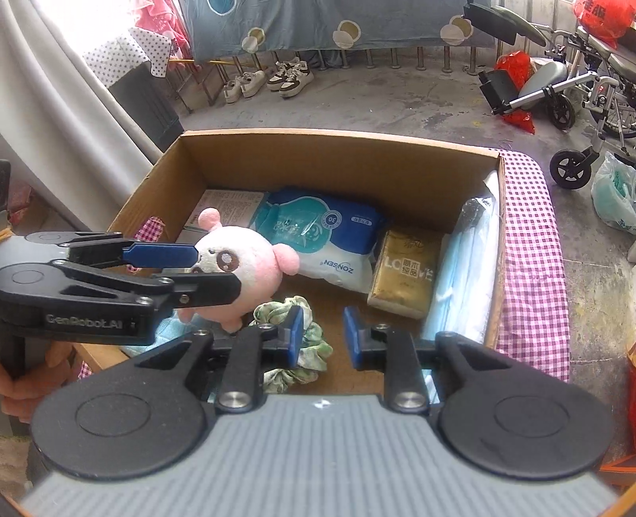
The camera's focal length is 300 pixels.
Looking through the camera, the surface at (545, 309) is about 0.241 m away.
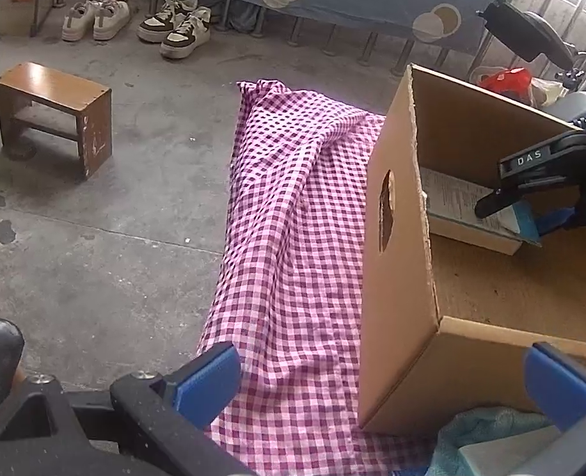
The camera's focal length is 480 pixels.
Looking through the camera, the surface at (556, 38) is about 1.126 m away.
